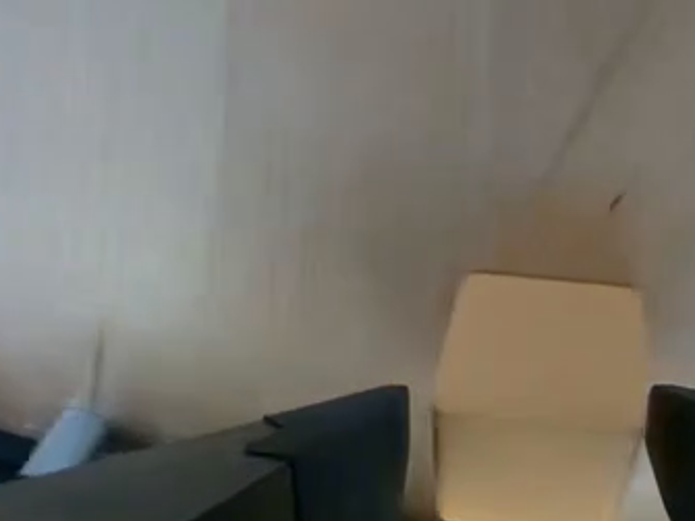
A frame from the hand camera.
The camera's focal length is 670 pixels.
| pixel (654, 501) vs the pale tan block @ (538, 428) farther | pixel (654, 501) |
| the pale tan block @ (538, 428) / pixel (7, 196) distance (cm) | 10 |
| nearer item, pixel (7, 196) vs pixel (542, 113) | pixel (542, 113) |
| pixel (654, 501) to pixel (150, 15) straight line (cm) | 13 |
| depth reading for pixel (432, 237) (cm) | 11 |
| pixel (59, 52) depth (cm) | 11 |
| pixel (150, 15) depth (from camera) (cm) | 10 |
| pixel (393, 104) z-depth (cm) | 10 |
